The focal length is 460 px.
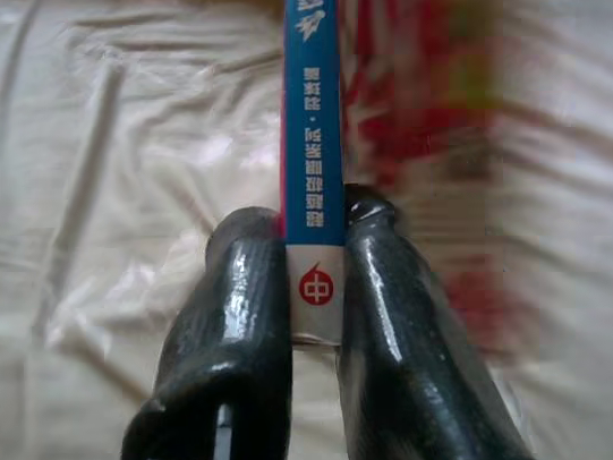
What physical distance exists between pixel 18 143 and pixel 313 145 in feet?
1.872

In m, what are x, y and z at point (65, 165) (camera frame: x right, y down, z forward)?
(-0.277, -0.073, 0.502)

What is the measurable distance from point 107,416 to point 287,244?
0.331 metres

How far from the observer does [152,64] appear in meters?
0.618

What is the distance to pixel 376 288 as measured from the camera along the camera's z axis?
0.066 m

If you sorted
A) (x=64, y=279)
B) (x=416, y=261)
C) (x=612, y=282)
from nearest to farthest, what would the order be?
(x=416, y=261)
(x=612, y=282)
(x=64, y=279)

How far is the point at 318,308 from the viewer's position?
76 millimetres

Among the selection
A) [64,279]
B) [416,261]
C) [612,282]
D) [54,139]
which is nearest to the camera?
[416,261]

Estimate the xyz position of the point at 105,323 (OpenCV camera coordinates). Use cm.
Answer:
(-17.2, 8.0, 38.2)

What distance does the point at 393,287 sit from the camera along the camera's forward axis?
0.065m

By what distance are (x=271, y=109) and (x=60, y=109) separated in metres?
0.272

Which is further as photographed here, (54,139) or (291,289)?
(54,139)

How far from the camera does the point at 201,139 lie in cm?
53.3

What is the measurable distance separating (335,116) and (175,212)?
404 mm

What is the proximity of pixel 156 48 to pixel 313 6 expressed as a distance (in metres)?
0.635

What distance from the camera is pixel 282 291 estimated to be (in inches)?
2.69

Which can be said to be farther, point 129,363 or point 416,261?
point 129,363

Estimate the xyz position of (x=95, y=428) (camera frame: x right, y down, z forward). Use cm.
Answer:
(-15.7, 14.8, 33.4)

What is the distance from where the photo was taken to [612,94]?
401 millimetres

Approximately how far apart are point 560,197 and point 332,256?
33.3 centimetres

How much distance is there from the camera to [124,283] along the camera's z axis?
407 millimetres

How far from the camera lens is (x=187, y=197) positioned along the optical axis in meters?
0.474

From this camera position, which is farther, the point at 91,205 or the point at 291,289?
the point at 91,205
